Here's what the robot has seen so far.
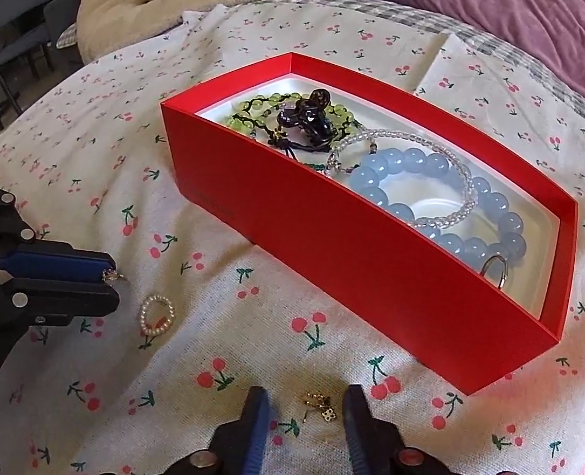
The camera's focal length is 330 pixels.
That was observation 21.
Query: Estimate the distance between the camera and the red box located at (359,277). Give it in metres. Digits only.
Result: 0.12
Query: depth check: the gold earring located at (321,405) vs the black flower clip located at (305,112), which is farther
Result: black flower clip
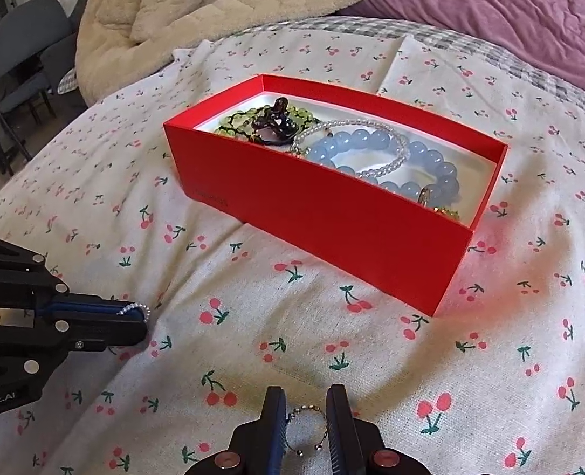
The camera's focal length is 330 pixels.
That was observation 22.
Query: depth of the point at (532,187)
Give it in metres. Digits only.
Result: 0.19
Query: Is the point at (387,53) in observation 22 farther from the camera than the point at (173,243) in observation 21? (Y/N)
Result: Y
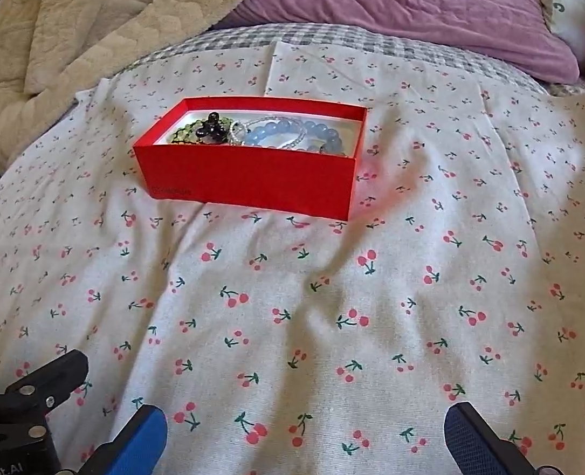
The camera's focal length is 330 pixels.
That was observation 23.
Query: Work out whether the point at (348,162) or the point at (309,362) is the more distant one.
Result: point at (348,162)
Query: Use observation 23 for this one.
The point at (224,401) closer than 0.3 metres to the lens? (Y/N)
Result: Y
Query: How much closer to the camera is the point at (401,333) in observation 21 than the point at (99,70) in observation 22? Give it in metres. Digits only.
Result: 0.47
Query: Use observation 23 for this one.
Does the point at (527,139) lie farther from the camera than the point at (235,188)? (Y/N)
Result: Y
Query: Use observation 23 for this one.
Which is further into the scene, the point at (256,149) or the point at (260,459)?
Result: point at (256,149)
